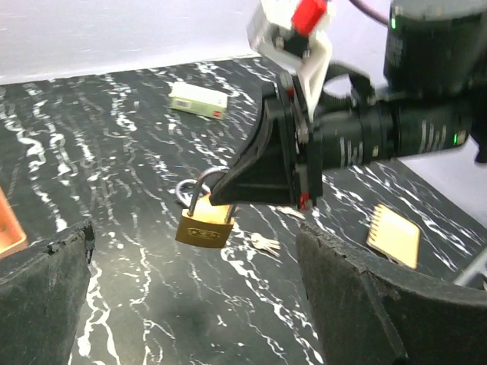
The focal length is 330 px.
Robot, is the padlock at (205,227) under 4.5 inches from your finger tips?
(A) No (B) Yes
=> A
